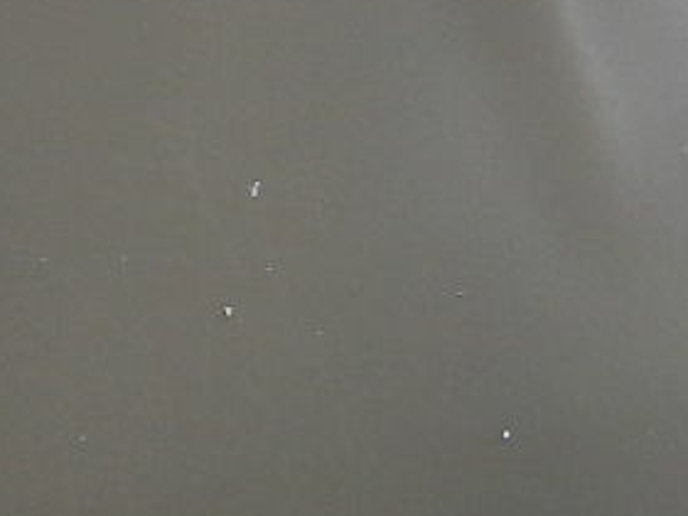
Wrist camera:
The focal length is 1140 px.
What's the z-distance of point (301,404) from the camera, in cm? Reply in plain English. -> Point (301,404) has a depth from the camera of 44.1 cm.
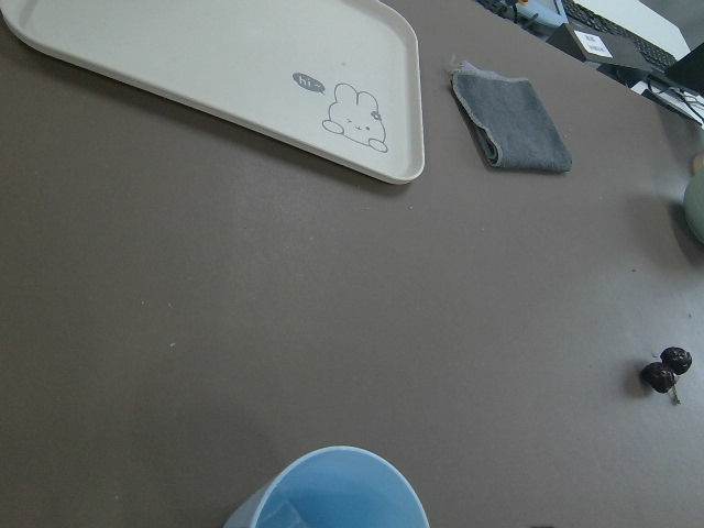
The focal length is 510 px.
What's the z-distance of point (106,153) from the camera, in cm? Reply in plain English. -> Point (106,153) has a depth from the camera of 30.3 cm.
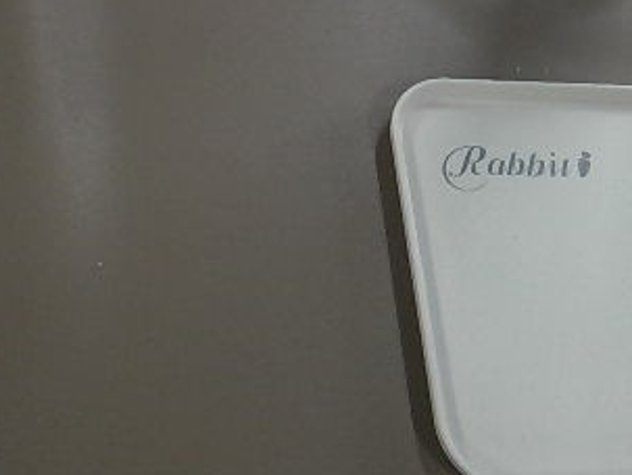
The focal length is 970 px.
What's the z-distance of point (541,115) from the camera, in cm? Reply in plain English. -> Point (541,115) has a depth from the camera of 55.1 cm.
